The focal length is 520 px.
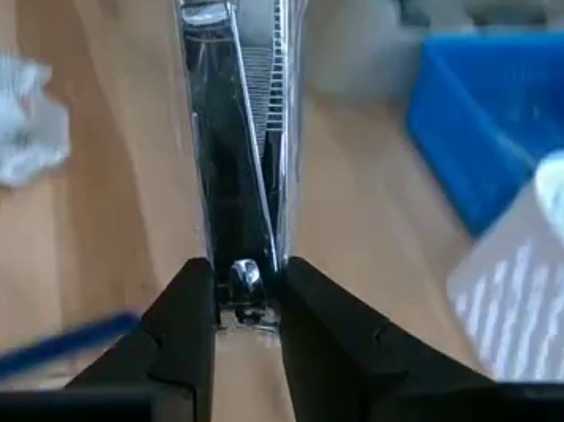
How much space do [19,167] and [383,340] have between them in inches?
8.66

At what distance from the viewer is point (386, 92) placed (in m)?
0.347

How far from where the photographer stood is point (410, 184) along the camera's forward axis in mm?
319

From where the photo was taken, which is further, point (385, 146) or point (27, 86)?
point (385, 146)

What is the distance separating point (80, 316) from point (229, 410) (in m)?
0.075

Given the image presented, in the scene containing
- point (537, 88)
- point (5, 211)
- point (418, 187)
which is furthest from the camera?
point (537, 88)

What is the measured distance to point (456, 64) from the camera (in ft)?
1.058

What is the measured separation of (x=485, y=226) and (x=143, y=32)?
0.239 metres

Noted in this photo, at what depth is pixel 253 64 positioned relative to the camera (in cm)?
9.0

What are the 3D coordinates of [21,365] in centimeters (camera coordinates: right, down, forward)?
(-10.2, 6.1, 19.1)

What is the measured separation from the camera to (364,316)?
0.080 m

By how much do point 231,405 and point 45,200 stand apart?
0.131 m

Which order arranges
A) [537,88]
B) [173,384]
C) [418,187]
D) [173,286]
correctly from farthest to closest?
[537,88], [418,187], [173,286], [173,384]

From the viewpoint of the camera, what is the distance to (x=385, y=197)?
12.11 inches

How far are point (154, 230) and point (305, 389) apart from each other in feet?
0.591

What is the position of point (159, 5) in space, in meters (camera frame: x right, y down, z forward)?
(-0.087, -0.147, 0.351)

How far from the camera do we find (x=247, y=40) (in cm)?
8.9

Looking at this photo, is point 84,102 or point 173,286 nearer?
point 173,286

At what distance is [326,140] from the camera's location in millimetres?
320

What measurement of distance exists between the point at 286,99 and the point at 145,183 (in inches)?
7.34

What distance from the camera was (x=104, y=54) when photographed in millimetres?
309

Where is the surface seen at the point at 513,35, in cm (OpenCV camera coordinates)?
(13.8, -10.6, 32.9)

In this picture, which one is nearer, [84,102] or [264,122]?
[264,122]
